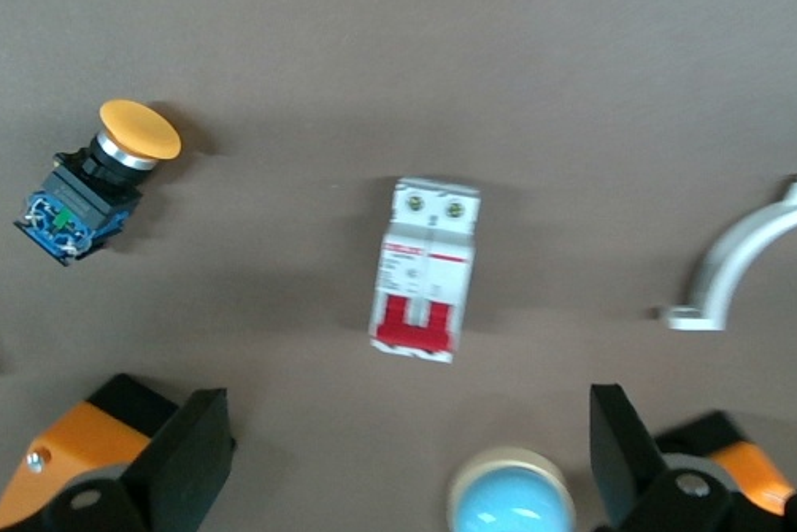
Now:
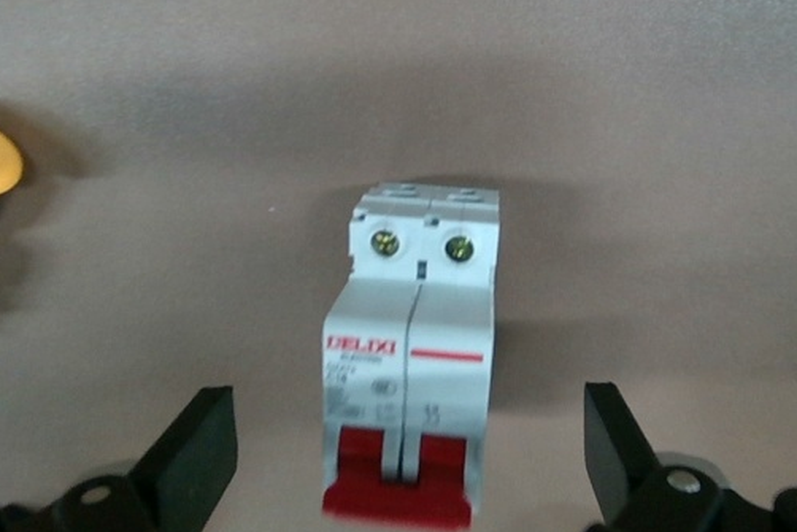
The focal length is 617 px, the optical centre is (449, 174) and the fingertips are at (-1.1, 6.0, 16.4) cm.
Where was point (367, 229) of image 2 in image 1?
[406, 194]
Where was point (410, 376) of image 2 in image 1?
[428, 268]
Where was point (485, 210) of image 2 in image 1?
[471, 192]
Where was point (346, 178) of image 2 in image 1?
[383, 171]
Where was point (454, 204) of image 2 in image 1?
[453, 188]
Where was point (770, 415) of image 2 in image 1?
[622, 341]
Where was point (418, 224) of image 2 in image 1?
[434, 195]
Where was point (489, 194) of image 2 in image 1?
[471, 187]
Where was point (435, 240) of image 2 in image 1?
[443, 204]
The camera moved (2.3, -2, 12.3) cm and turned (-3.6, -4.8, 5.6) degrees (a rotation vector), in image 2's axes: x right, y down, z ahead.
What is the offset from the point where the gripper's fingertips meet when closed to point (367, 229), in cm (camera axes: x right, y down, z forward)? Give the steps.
In image 1: (406, 194)
Lens distortion: small
Without the rotation = (406, 194) rotated by (3.6, 4.8, -5.6) degrees = (458, 157)
Shift in x = 458 - 367 = 91 px
Pixels from centre = 458 - 449 = 9 px
Depth = (focal length * move right - pixels from centre * move ahead) / shift = (617 * 2.3 - 9 * 12.3) / 91 = (1419.1 - 110.7) / 91 = 1308.4 / 91 = 14.4 cm
Right of the camera = (x - centre x) * depth / focal length = (367 - 449) * 14.4 / 617 = -1.9 cm
Down from the camera = (y - centre y) * depth / focal length = (229 - 174) * 14.4 / 617 = 1.3 cm
From the fingertips = (right, down, depth) - fingertips = (-1.9, 1.3, 14.4) - (-1.1, 6.0, 16.4) = (-0.8, -4.7, -2.0) cm
Between the fingers? no
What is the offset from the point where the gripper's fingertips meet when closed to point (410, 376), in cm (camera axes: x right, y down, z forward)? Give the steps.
In image 1: (428, 268)
Lens distortion: small
Without the rotation = (428, 268) rotated by (3.6, 4.8, -5.6) degrees = (487, 228)
Shift in y = 228 - 376 = -148 px
Pixels from centre = 228 - 174 = 54 px
Depth = (focal length * move down - pixels from centre * move ahead) / shift = (617 * (-2) - 54 * 12.3) / (-148) = (-1234 - 664.2) / (-148) = -1898.2 / (-148) = 12.8 cm
Right of the camera = (x - centre x) * depth / focal length = (410 - 449) * 12.8 / 617 = -0.8 cm
Down from the camera = (y - centre y) * depth / focal length = (376 - 174) * 12.8 / 617 = 4.2 cm
From the fingertips = (right, down, depth) - fingertips = (-0.8, 4.2, 12.8) - (-1.1, 6.0, 16.4) = (0.3, -1.8, -3.6) cm
Between the fingers? no
